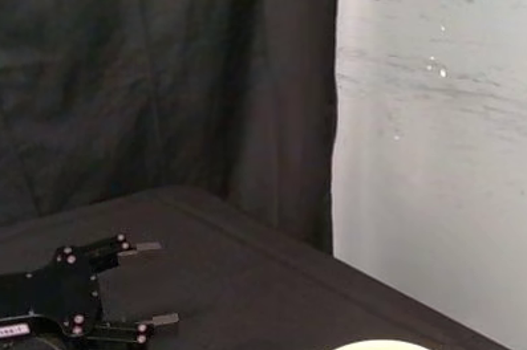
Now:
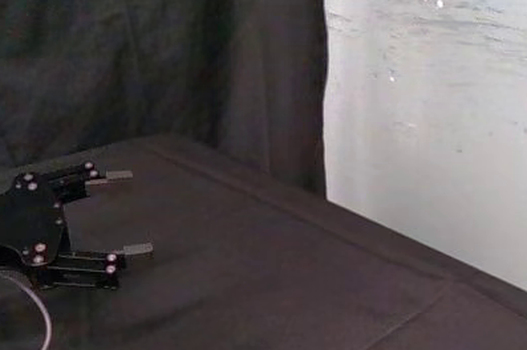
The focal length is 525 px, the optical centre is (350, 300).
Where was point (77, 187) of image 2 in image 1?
[110, 258]
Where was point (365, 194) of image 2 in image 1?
[369, 242]
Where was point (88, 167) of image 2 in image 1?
[120, 239]
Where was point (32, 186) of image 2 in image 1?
[71, 259]
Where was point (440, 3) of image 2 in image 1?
[442, 73]
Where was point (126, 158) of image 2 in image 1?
[144, 210]
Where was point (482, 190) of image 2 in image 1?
[481, 245]
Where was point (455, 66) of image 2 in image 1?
[457, 131]
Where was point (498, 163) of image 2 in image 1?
[496, 221]
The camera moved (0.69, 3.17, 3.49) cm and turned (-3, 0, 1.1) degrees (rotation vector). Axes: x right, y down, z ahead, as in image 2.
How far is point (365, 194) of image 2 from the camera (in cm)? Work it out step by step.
In image 1: (369, 242)
Lens distortion: small
Without the rotation = (369, 242) rotated by (3, 0, -1.1) degrees = (368, 214)
Shift in y = 214 - 194 = 20 px
Pixels from centre = 214 - 300 = -86 px
Depth = (focal length × move down - pixels from centre × move ahead) / shift = (525 × 3.17 - (-86) × 3.49) / 20 = (1664.25 - (-300.14)) / 20 = 1964.39 / 20 = 98.2 cm
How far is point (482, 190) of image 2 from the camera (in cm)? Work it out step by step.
In image 1: (481, 245)
Lens distortion: small
Without the rotation = (481, 245) rotated by (3, 0, -1.1) degrees = (481, 215)
Shift in y = 215 - 190 = 25 px
Pixels from centre = 215 - 300 = -85 px
Depth = (focal length × move down - pixels from centre × move ahead) / shift = (525 × 3.17 - (-85) × 3.49) / 25 = (1664.25 - (-296.65)) / 25 = 1960.9 / 25 = 78.4 cm
